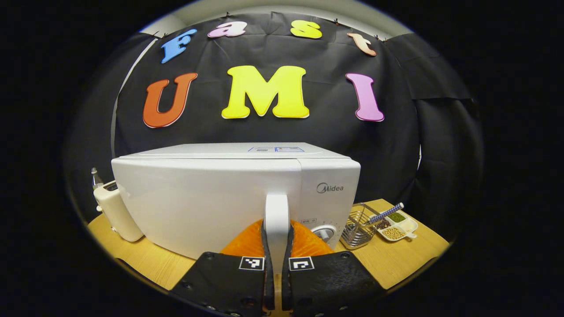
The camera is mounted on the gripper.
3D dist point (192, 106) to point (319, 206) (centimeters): 57
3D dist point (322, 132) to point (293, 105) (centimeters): 16
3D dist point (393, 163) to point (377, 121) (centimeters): 24
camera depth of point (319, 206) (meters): 0.14
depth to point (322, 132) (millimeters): 507
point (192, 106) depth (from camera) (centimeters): 44
